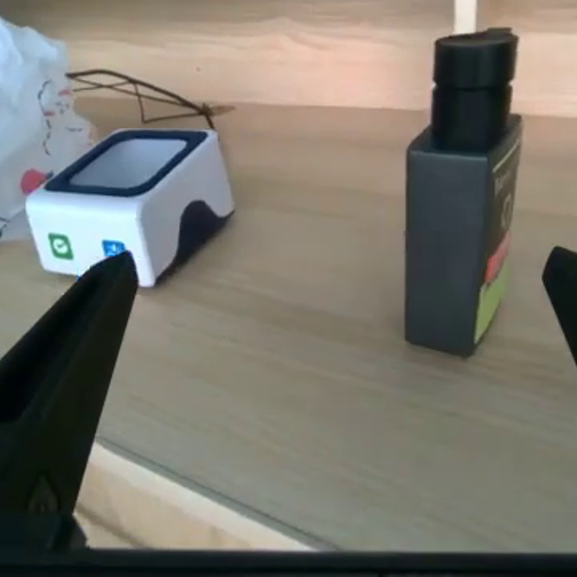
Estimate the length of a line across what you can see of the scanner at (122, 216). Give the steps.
Physical span ≈ 13.8 cm
Endpoints: (49, 270), (220, 146)
Span in pixels = sqrt((220 - 49)^2 + (270 - 146)^2) = 211 px
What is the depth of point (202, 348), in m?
0.266
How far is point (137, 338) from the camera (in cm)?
28.0
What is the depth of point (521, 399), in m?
0.213
